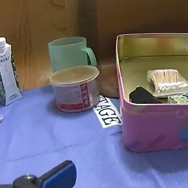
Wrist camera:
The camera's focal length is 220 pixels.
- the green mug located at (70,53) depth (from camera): 42.3 centimetres
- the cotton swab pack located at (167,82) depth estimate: 36.6 centimetres
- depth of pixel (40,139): 32.1 centimetres
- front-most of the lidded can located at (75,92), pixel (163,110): pixel (163,110)
